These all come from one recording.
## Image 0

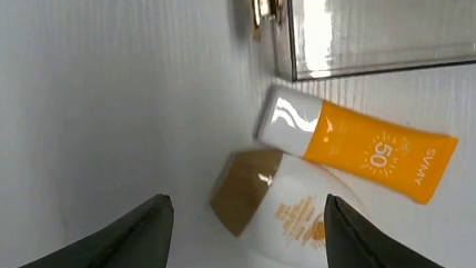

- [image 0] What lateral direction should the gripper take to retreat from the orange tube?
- Left.
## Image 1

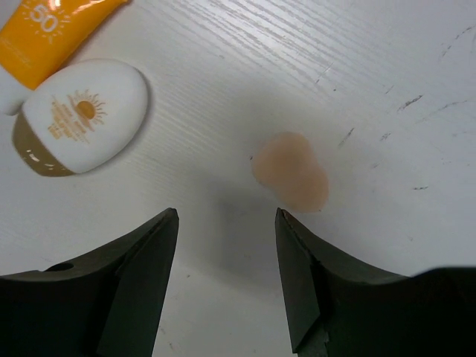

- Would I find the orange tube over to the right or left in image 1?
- Left.
